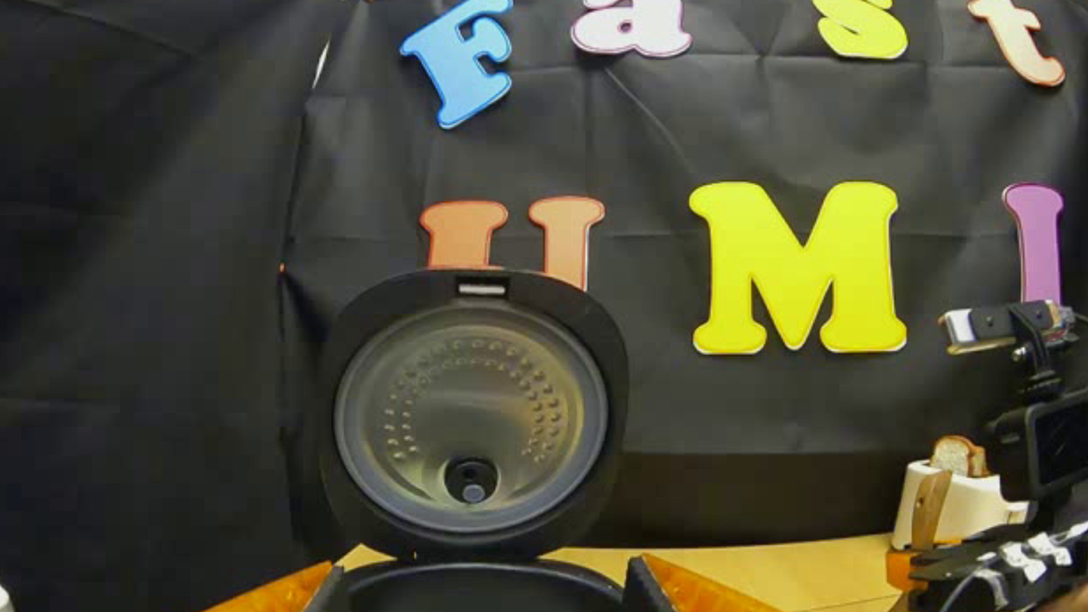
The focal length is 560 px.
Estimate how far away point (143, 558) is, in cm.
78.5
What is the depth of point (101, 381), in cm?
75.8
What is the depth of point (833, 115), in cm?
74.4
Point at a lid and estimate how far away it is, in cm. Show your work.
Location: (473, 360)
Opposite edges: (328, 414), (623, 414)
Span in pixels = 623 − 328 = 295 px
Real span ≈ 21.8 cm
Depth = focal length × real span ÷ span in pixels = 560 × 21.8 ÷ 295 = 41.4 cm
